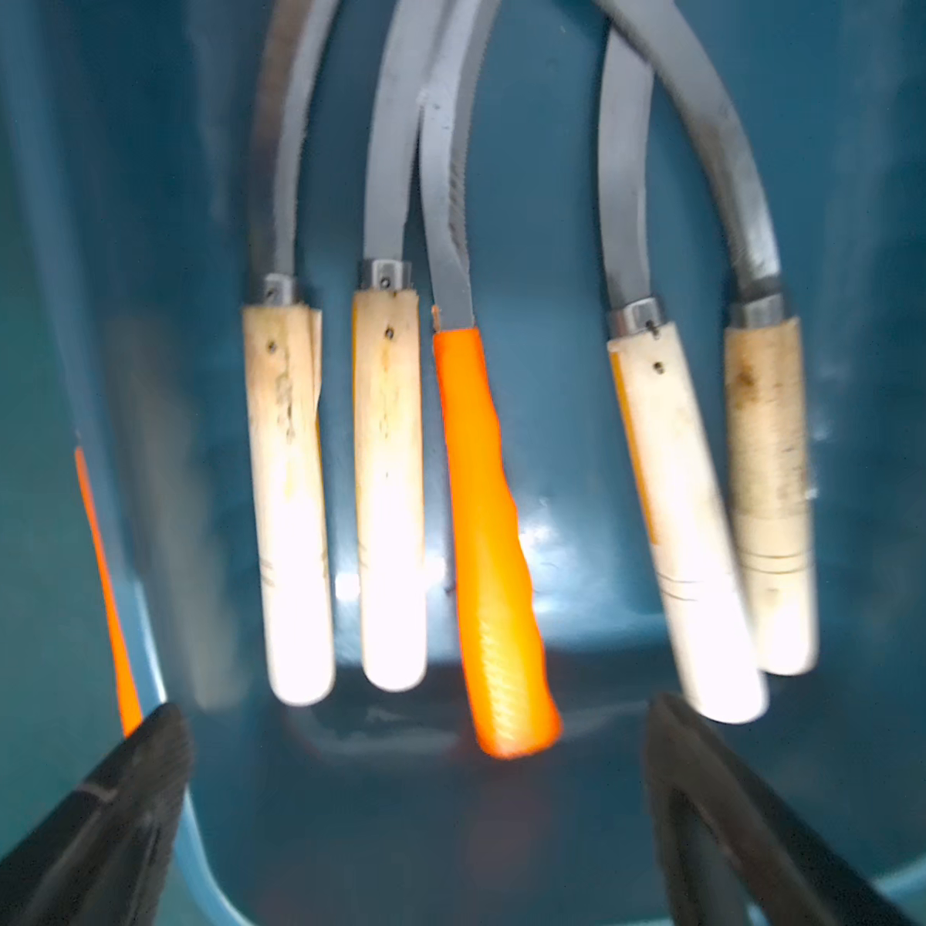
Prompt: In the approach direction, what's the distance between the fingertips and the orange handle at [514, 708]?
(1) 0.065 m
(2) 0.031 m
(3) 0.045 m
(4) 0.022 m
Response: 1

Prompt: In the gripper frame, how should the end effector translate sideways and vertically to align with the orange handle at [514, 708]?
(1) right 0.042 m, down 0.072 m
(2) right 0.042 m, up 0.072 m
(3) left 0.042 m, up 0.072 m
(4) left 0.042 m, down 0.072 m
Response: 1

